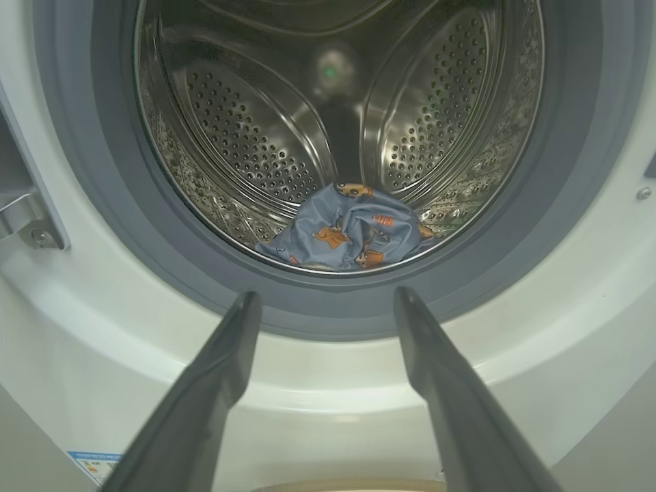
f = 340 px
The surface at (x=320, y=428) — depth? Round it. Say it as you would aloud.
Thirty-one centimetres

How much distance separates the camera from the surface at (x=358, y=218)? Round it. Say it as you would aloud.
Thirty-three centimetres

How far away does the clothes at pixel (x=347, y=232) sit from the point where this was shot? Round it. Say it as you would aloud.
Thirty-four centimetres

